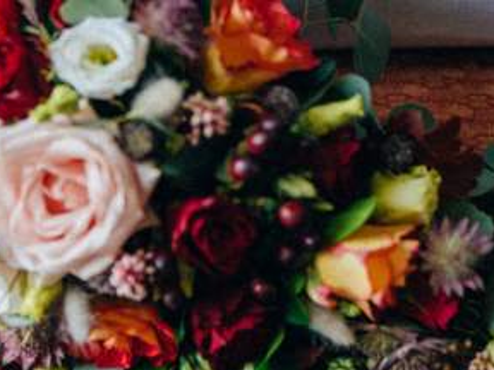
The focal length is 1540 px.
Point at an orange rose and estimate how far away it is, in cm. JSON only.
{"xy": [366, 268], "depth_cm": 79.2}
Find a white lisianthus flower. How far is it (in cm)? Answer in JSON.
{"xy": [100, 57], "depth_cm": 78.3}
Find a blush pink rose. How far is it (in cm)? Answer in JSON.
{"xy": [59, 197], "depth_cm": 77.8}
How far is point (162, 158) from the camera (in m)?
0.796
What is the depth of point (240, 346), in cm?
84.2
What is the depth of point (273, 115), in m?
0.793
